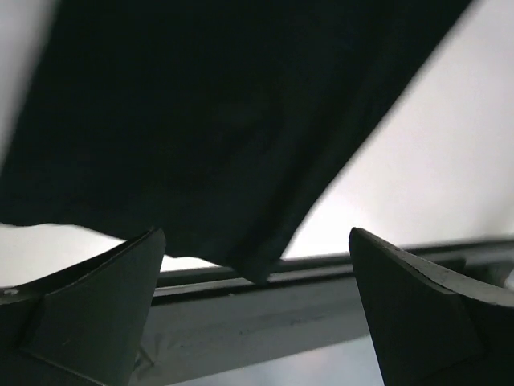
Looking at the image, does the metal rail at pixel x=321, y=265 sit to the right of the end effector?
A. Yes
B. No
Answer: A
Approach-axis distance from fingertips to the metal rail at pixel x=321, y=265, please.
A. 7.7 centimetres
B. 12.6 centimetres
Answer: A
